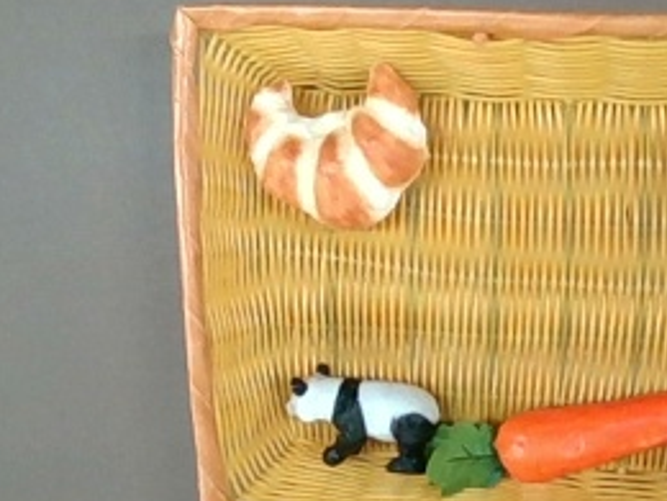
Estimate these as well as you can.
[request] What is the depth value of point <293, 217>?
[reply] 607 mm
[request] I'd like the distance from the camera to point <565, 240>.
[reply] 571 mm
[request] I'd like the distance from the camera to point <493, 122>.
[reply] 580 mm
